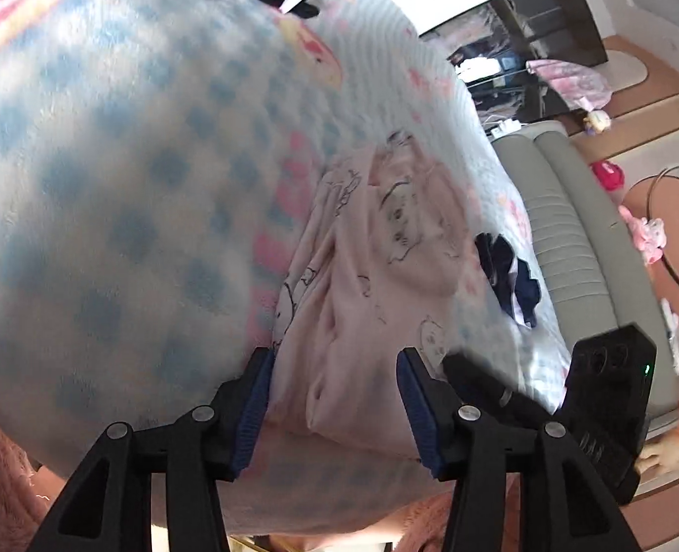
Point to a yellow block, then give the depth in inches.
Yellow block not visible.
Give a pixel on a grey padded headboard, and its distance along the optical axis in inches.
(x=567, y=225), 38.6 inches
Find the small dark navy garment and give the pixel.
(x=509, y=274)
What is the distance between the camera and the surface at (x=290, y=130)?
7.1 inches.
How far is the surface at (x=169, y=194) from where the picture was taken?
4.0 inches.
